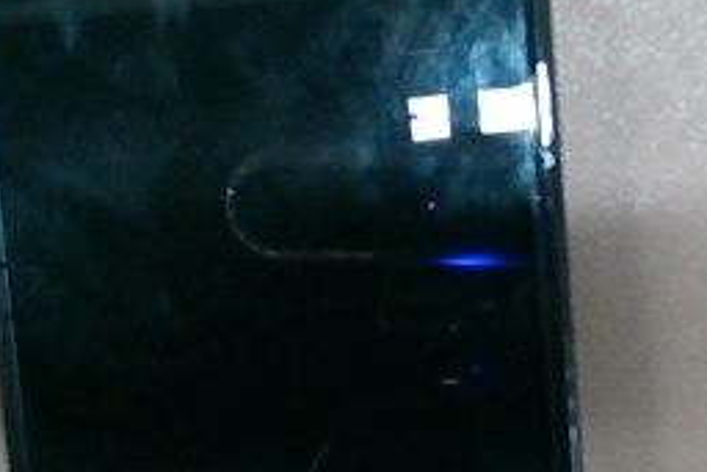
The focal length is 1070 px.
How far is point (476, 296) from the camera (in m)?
0.118
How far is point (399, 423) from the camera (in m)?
0.121
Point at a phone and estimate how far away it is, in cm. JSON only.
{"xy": [260, 48], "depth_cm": 11.7}
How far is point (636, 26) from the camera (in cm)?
13.4
